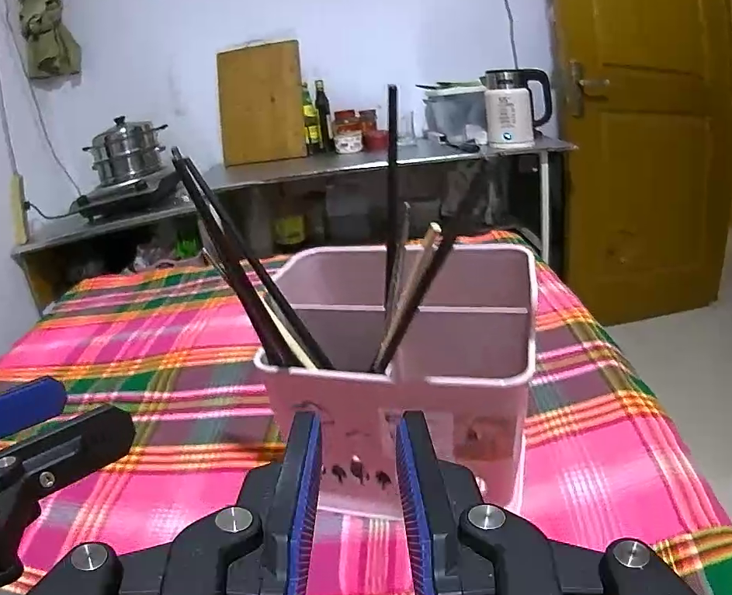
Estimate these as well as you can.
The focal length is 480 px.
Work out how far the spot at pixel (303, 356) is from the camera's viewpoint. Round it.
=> 0.27 meters
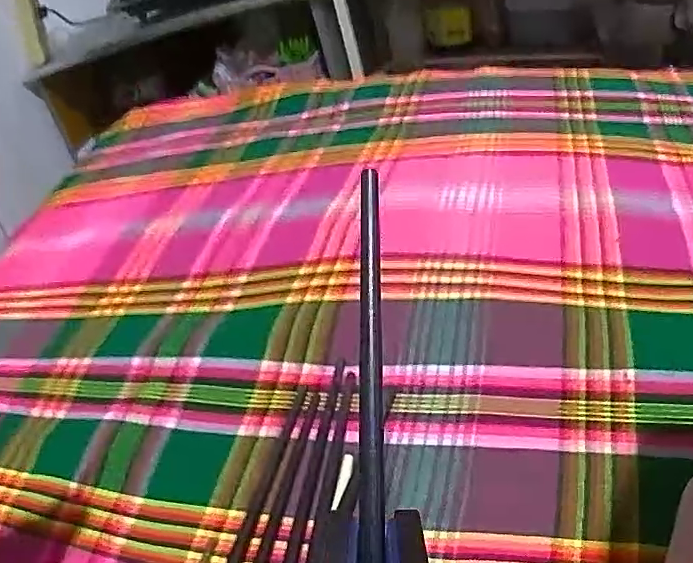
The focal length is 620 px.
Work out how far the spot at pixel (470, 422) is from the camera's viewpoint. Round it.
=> 0.23 meters
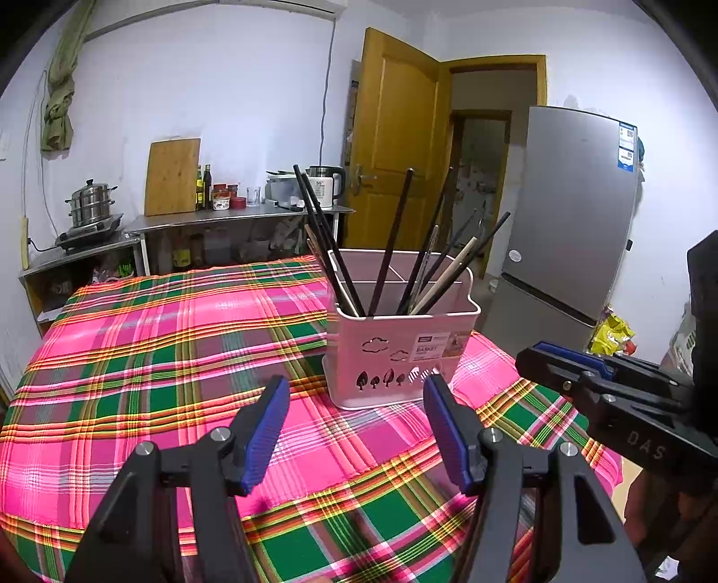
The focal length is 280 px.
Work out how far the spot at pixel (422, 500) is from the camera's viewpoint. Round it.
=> 0.18 meters
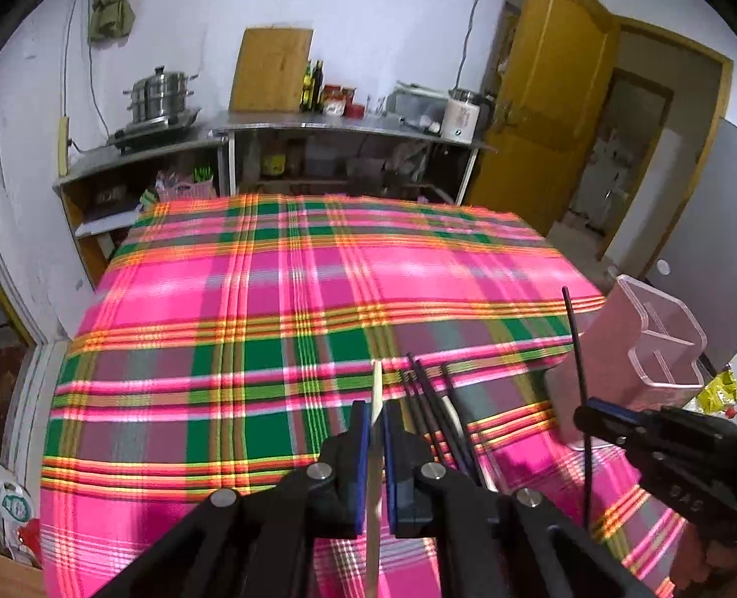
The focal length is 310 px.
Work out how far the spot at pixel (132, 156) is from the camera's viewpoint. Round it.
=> 0.75 meters
